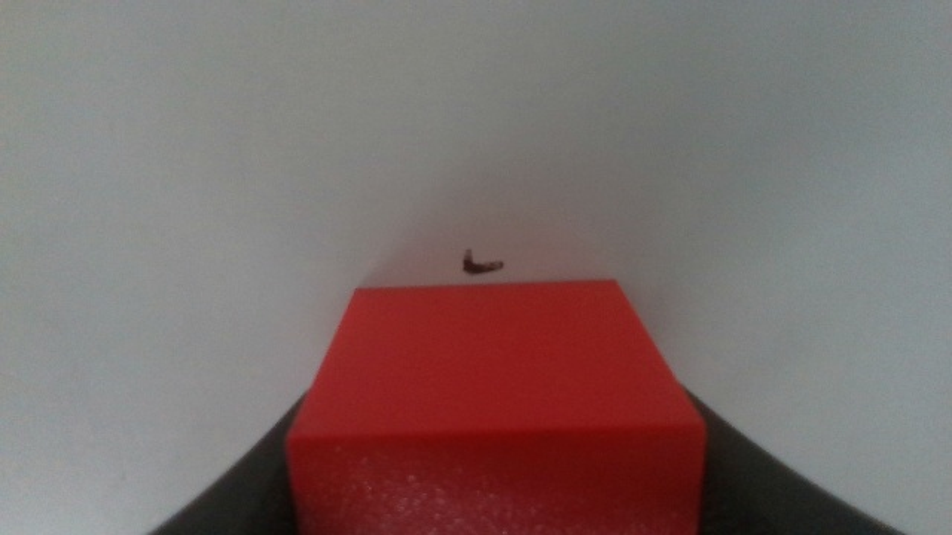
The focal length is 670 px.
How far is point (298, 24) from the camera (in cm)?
11.2
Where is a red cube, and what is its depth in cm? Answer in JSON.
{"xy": [497, 418], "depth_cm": 8.6}
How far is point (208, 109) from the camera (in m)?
0.115
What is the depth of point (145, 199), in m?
0.118
